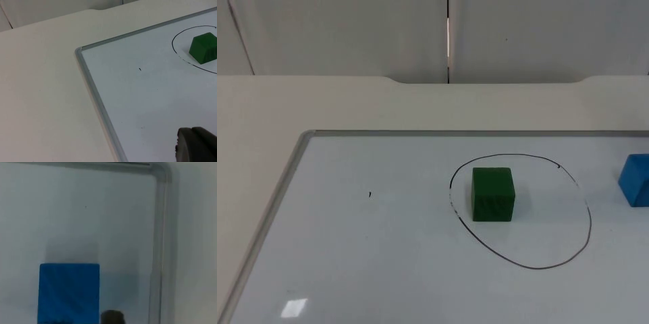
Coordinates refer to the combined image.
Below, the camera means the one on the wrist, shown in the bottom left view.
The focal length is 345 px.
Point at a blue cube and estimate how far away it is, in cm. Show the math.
Location: (68, 293)
Endpoints: (39, 293), (99, 294)
Size in the image = √((99 - 39)² + (294 - 293)²) = 60 px
Real size ≈ 4.8 cm
Distance from the camera = focal length × real size / size in the image = 345 × 4.8 / 60 = 27.6 cm
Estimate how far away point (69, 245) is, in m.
0.339
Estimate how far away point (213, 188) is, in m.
0.357
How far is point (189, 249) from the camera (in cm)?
34.2
